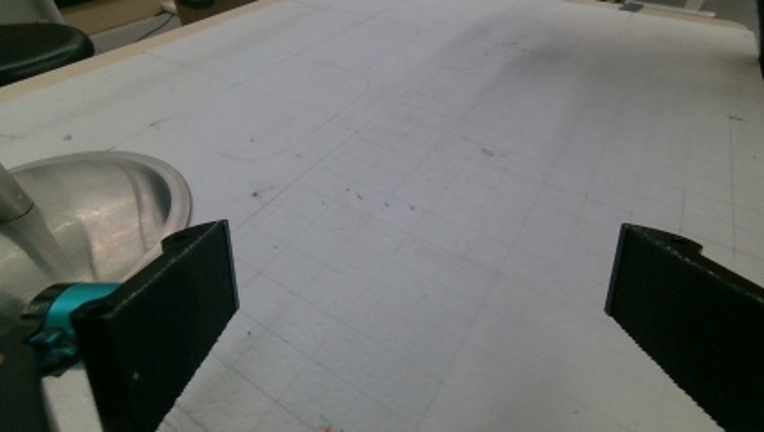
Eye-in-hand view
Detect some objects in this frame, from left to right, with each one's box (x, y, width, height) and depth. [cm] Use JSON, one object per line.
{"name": "black stool", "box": [0, 23, 94, 63], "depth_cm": 81.8}
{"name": "teal and black object", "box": [0, 221, 238, 211], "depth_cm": 6.9}
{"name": "silver metal bowl", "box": [0, 151, 191, 177], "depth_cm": 21.1}
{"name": "teal and black object", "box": [605, 225, 159, 207], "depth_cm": 8.0}

